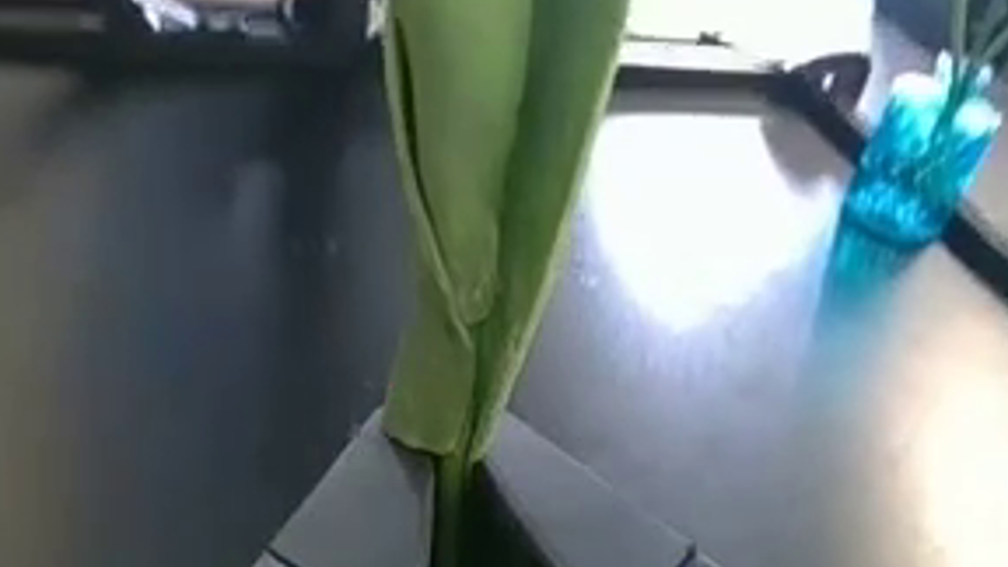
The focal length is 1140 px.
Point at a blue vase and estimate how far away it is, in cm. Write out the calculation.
Position in the image: (925, 155)
Edge pixels: (889, 238), (955, 84)
Apparent size = √((955 − 889)² + (238 − 84)²) = 168 px
Physical size ≈ 10.0 cm
Distance from the camera = focal length × physical size ÷ apparent size = 1140 × 10.0 ÷ 168 = 67.9 cm
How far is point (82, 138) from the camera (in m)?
0.644
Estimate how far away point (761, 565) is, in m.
0.459
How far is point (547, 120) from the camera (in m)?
0.081
